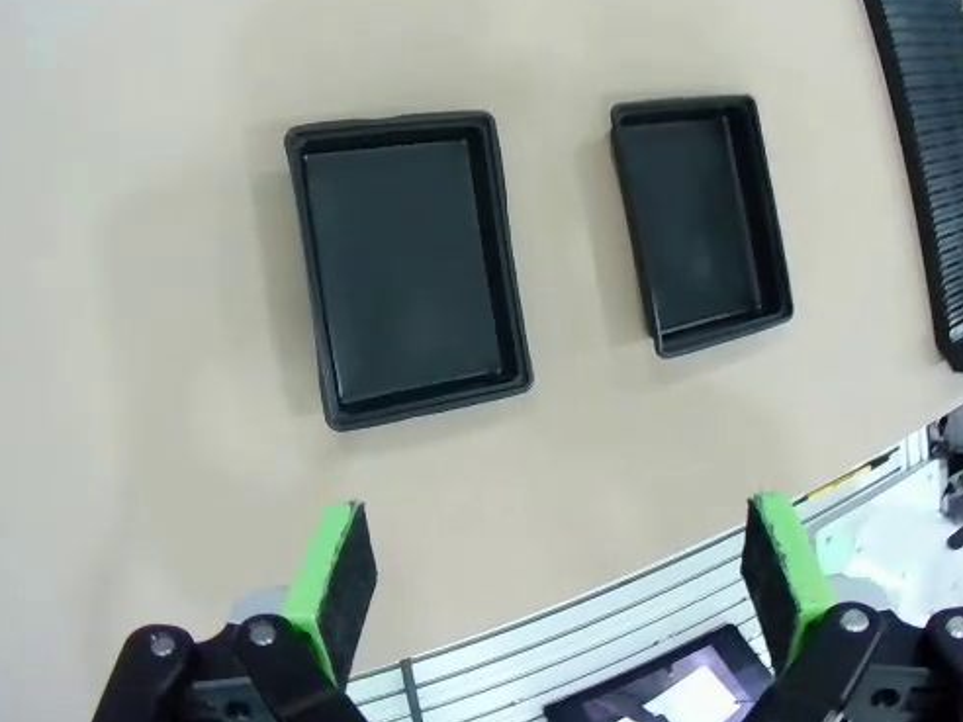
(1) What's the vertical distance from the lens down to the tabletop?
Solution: 468 mm
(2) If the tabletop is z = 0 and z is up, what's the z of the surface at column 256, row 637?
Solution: 363 mm
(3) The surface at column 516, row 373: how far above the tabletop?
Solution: 23 mm
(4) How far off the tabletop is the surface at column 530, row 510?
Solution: 0 mm
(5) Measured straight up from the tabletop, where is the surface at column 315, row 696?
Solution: 379 mm
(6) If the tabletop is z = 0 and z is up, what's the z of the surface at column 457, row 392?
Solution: 27 mm
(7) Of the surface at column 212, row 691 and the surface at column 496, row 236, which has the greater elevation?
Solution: The surface at column 212, row 691
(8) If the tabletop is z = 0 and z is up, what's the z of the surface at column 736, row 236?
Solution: 0 mm
